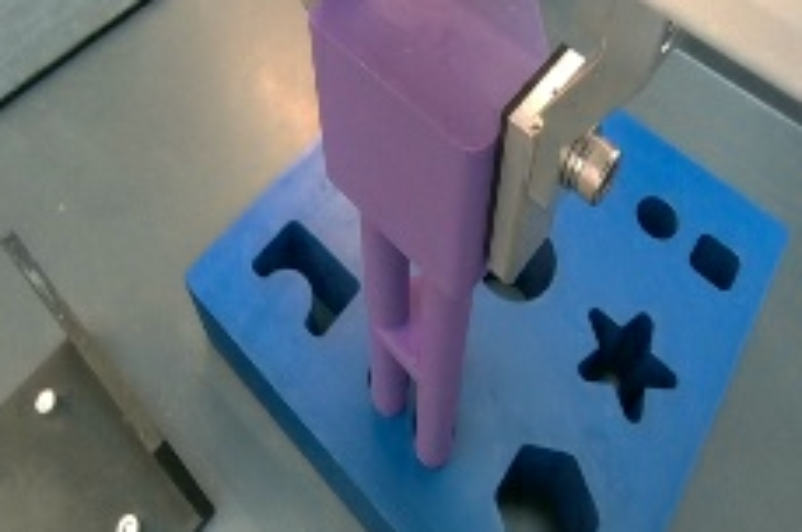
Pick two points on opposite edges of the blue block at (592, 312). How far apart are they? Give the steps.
True span: about 24.0 cm
Edges: (357, 512), (734, 192)
Span in pixels = sqrt((734 - 357)^2 + (512 - 192)^2) = 494 px
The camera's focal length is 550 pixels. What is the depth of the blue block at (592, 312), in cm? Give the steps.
Depth = focal length * true span / span in pixels = 550 * 24.0 / 494 = 26.7 cm
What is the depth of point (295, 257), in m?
0.307
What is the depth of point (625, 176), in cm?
30.4
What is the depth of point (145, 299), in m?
0.325
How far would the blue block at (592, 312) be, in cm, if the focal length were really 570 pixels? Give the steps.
Depth = focal length * true span / span in pixels = 570 * 24.0 / 494 = 27.7 cm
